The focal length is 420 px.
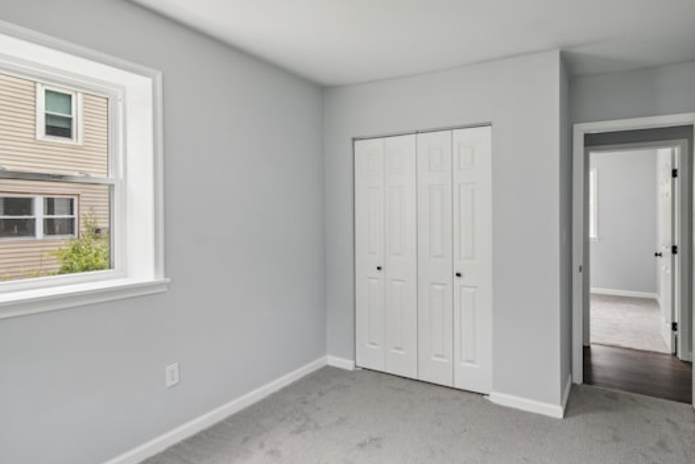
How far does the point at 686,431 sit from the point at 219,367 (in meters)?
3.02

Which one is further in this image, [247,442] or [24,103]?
[247,442]

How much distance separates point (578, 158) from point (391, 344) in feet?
7.16

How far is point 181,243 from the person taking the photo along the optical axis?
2.61 metres

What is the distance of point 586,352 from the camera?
4.20 metres

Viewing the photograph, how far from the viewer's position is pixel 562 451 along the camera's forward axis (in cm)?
238

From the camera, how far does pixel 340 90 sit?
12.2 feet

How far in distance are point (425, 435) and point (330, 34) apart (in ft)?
8.39

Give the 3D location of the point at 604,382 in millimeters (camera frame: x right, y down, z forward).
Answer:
(2129, 1248, 3401)

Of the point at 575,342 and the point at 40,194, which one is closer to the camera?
the point at 40,194

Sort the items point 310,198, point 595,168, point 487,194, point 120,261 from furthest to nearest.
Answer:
point 595,168 > point 310,198 > point 487,194 > point 120,261

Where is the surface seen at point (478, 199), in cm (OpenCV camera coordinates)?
(99, -24, 314)

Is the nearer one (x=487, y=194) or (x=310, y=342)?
(x=487, y=194)

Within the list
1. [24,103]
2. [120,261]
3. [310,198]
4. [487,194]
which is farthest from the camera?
[310,198]

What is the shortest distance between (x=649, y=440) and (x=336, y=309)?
2.42 metres

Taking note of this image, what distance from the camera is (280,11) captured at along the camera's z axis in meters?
2.34

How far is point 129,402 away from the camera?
2.34m

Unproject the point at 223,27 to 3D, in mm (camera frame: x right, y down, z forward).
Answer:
(-738, -1229, 2565)

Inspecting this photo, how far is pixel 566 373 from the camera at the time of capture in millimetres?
3111

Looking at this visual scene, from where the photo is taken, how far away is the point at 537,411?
288 centimetres

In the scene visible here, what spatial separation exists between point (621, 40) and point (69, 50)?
3.13 meters

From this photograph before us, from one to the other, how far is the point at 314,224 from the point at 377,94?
4.06ft

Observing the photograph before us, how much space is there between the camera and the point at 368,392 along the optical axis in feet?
10.7
